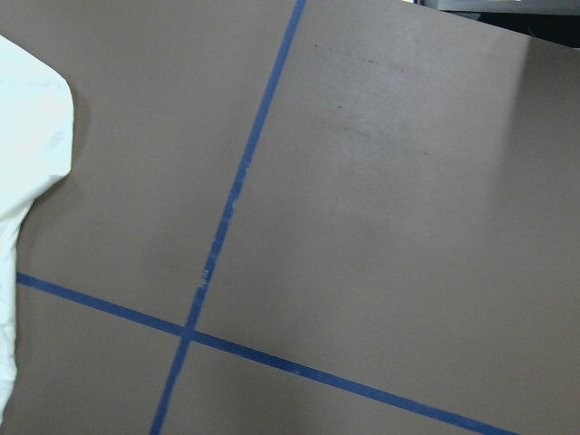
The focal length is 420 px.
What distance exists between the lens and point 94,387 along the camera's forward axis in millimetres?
400

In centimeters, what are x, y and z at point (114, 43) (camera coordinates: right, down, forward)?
(-19.0, -18.6, 45.1)

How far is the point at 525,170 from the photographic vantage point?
42.4cm

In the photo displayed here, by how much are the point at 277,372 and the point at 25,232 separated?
29.0cm

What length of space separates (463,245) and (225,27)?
1.105 ft

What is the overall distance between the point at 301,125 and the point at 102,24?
244 millimetres

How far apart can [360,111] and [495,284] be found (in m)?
0.218

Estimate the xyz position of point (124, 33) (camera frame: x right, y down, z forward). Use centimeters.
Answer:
(-18.0, -19.8, 45.2)

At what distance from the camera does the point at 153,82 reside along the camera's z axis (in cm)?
44.4

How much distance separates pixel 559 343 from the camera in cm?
40.1

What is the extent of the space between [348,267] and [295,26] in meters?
0.262

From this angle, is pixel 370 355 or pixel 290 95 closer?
pixel 370 355

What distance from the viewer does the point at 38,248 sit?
42.1cm

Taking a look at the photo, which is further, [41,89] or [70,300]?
[41,89]

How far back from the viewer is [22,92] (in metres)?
0.443

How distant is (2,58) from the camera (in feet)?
1.467

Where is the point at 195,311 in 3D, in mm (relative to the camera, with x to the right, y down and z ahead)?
(-94, 93, 409)

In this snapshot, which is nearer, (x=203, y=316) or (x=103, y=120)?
(x=203, y=316)

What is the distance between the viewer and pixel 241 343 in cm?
40.4

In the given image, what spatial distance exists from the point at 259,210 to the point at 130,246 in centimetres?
13.3

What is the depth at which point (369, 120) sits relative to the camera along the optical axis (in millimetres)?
434
